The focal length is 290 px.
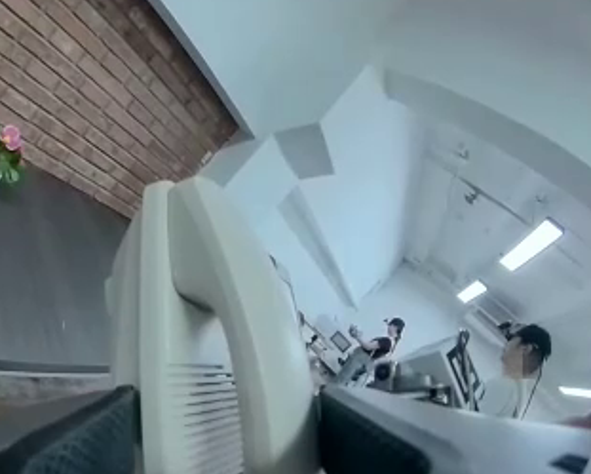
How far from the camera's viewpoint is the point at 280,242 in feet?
7.536

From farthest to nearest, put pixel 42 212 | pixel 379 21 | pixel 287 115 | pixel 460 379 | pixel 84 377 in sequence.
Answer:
pixel 379 21, pixel 287 115, pixel 42 212, pixel 84 377, pixel 460 379

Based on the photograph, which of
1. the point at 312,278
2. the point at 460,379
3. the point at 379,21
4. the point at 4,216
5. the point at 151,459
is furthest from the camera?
the point at 312,278

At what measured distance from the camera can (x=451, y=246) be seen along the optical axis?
446.5cm

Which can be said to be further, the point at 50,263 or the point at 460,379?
the point at 50,263

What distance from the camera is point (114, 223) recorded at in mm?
927

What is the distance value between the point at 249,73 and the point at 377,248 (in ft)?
10.841

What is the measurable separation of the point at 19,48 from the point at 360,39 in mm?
1535

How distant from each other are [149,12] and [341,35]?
0.924 m

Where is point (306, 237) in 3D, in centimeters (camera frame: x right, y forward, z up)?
(10.4, 259.6, 0.0)

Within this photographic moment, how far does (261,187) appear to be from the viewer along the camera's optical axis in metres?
1.408

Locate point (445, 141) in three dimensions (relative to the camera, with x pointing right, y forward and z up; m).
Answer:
(1.561, 2.854, 0.959)

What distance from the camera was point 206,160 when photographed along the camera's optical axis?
4.276ft

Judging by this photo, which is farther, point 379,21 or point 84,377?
point 379,21

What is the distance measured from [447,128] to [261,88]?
2290 mm

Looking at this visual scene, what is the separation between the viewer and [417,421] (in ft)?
0.215

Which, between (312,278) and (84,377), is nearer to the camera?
(84,377)

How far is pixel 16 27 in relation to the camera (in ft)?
1.496

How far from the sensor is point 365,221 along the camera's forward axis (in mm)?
2994

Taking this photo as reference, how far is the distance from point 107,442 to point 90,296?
1.820 ft

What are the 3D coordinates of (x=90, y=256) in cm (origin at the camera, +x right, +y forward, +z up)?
(-50.7, 59.2, -4.6)

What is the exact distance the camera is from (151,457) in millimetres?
69

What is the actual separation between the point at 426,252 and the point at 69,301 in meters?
5.641
